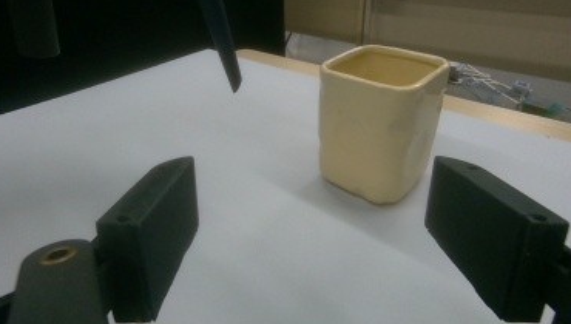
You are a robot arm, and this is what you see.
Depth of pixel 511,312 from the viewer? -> roughly 7.3 cm
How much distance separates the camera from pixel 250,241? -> roughly 26.3 cm
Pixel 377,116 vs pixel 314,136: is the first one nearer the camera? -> yes
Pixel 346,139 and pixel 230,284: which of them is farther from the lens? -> pixel 346,139
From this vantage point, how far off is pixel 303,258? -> roughly 24.8 cm
